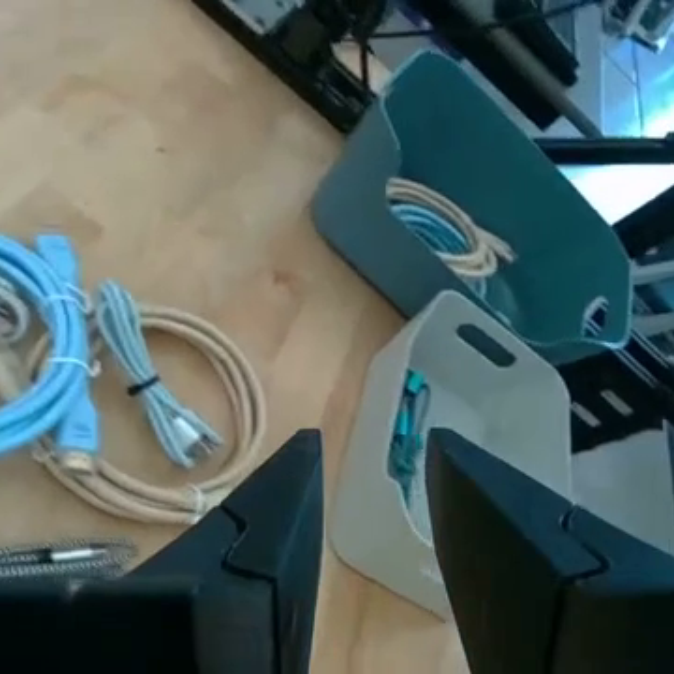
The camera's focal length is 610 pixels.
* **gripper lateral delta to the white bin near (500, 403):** right 141 mm
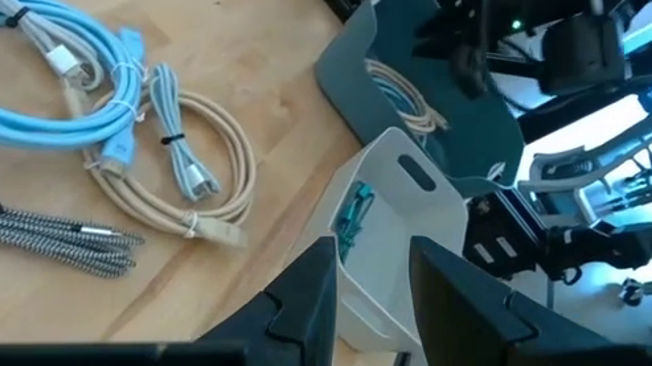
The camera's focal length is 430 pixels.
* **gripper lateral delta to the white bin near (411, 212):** right 84 mm
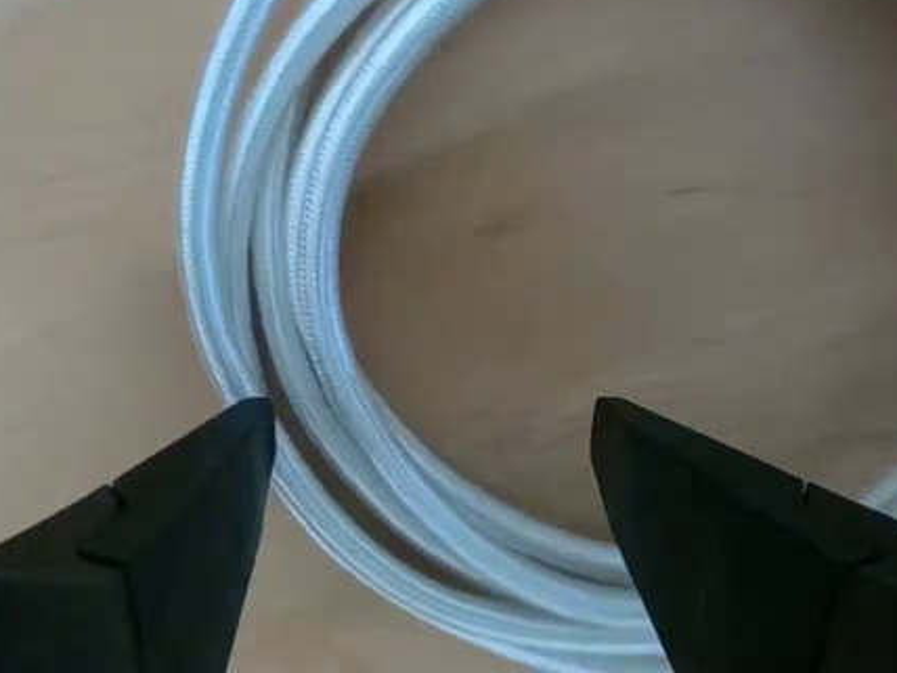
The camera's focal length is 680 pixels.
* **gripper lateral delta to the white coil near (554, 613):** right 22 mm
